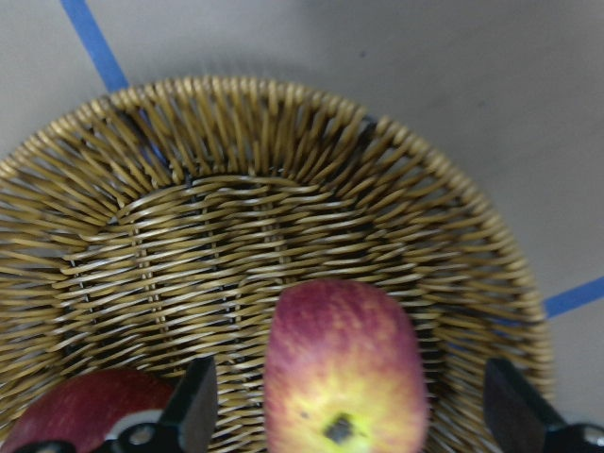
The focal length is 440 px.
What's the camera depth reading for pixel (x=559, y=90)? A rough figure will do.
7 inches
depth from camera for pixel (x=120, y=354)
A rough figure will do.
8 inches
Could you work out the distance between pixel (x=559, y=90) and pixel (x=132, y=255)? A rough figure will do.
7 inches
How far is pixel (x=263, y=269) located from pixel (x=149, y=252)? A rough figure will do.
2 inches
